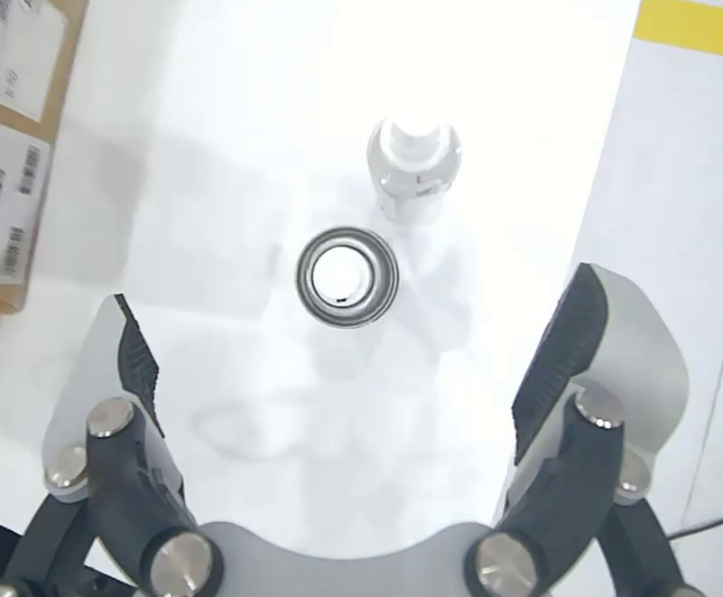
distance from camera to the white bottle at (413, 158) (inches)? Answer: 6.1 inches
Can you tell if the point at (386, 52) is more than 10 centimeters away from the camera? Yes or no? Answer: Yes
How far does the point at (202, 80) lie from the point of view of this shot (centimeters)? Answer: 27.8 centimeters
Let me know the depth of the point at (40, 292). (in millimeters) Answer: 304 millimeters
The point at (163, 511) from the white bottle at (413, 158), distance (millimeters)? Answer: 126 millimeters
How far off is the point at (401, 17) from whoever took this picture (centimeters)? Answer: 26.1 centimeters
